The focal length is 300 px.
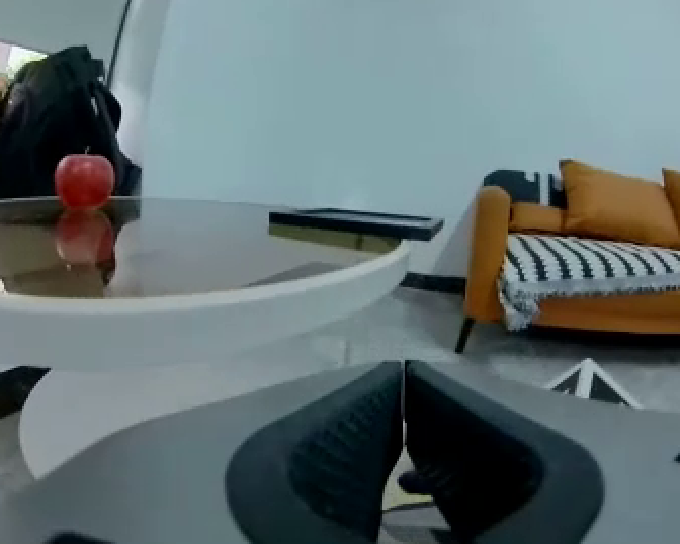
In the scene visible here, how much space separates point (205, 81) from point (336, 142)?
2.872ft

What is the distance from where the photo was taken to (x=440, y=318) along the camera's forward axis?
1.257 m

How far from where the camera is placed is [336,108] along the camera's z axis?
1527 millimetres

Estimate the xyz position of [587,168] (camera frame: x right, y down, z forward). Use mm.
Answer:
(1045, -408, 988)

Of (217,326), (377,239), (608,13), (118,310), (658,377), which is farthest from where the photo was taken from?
(608,13)

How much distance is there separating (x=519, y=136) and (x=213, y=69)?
1.342 metres

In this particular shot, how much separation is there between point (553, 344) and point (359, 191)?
1.180 meters

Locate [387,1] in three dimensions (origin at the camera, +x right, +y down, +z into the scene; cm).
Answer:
(20.7, -148.9, 127.9)

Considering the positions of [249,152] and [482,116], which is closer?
[249,152]

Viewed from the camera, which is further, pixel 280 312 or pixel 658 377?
pixel 658 377

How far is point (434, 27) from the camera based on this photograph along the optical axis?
1232mm

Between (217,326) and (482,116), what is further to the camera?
(482,116)

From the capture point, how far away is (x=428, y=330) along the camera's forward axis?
3.764 ft

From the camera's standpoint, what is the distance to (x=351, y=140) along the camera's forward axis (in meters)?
1.554

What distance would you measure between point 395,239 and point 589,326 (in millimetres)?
819

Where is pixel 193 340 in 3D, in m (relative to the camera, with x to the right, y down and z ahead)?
(-0.064, 0.031, 0.135)

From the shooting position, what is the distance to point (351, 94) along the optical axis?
1489 millimetres

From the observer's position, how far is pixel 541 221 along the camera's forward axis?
107.4 cm

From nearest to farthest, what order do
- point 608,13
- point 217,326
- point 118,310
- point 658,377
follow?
point 118,310, point 217,326, point 658,377, point 608,13

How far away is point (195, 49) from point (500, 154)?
1.347 metres

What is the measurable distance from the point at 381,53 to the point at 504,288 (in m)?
1.388

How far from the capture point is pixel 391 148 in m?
1.484

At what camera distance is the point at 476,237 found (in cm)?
82.7
